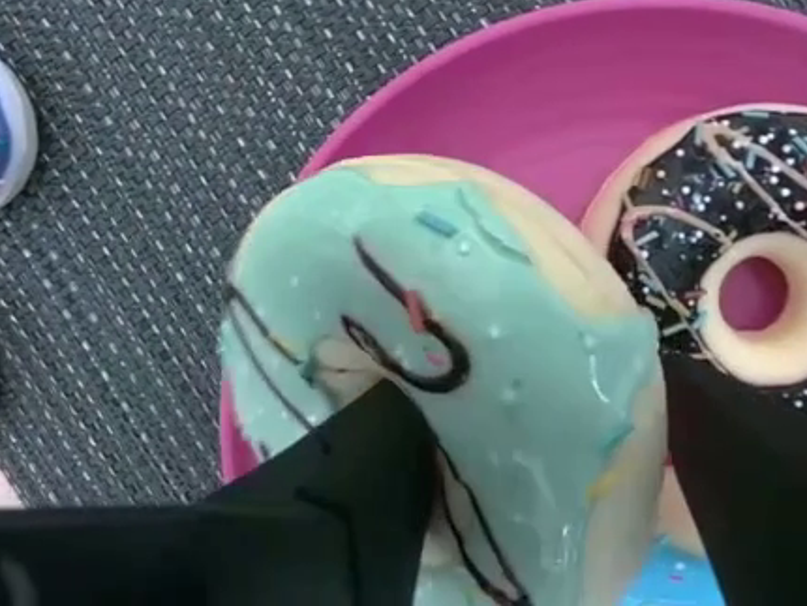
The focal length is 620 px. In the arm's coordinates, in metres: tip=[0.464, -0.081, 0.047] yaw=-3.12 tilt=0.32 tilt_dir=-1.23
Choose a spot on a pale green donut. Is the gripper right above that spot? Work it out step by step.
Pale green donut: at (453, 381)
Where the gripper would land: (554, 377)
Gap right in the picture ≈ -0.013 m
Gap up in the picture ≈ 0.005 m
Picture right, in the arm's axes = (cos(yaw), sin(yaw)) = (cos(-3.12), sin(-3.12)) = (-1.000, -0.022)
Picture up, in the arm's axes = (-sin(yaw), cos(yaw)) = (0.022, -1.000)
Move = gap right · picture right + gap up · picture up = -0.013 · (-1.000, -0.022) + 0.005 · (0.022, -1.000) = (0.013, -0.005) m
Goal = tip + move = (0.464, -0.081) + (0.013, -0.005) = (0.477, -0.086) m
Distance to move = √(0.013² + (-0.005)²) = 0.014 m
Lined up (within 0.02 m)? 0.014 < 0.02, so yes
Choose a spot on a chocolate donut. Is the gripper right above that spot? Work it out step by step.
Chocolate donut: at (792, 299)
Where the gripper would land: (554, 377)
Gap right in the picture ≈ 0.050 m
Gap up in the picture ≈ 0.012 m
Picture right, in the arm's axes = (cos(yaw), sin(yaw)) = (cos(-3.12), sin(-3.12)) = (-1.000, -0.022)
Picture up, in the arm's axes = (-sin(yaw), cos(yaw)) = (0.022, -1.000)
Move = gap right · picture right + gap up · picture up = 0.050 · (-1.000, -0.022) + 0.012 · (0.022, -1.000) = (-0.050, -0.013) m
Goal = tip + move = (0.464, -0.081) + (-0.050, -0.013) = (0.414, -0.094) m
Distance to move = √((-0.050)² + (-0.013)²) = 0.052 m
Lined up (within 0.02 m)? 0.052 ≥ 0.02, so no
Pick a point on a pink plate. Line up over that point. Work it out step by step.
Pink plate: at (511, 100)
Where the gripper would land: (554, 377)
Gap right in the picture ≈ -0.010 m
Gap up in the picture ≈ 0.057 m
Picture right, in the arm's axes = (cos(yaw), sin(yaw)) = (cos(-3.12), sin(-3.12)) = (-1.000, -0.022)
Picture up, in the arm's axes = (-sin(yaw), cos(yaw)) = (0.022, -1.000)
Move = gap right · picture right + gap up · picture up = -0.010 · (-1.000, -0.022) + 0.057 · (0.022, -1.000) = (0.011, -0.057) m
Goal = tip + move = (0.464, -0.081) + (0.011, -0.057) = (0.475, -0.138) m
Distance to move = √(0.011² + (-0.057)²) = 0.058 m
Lined up to begin with (within 0.02 m)? 0.058 ≥ 0.02, so no
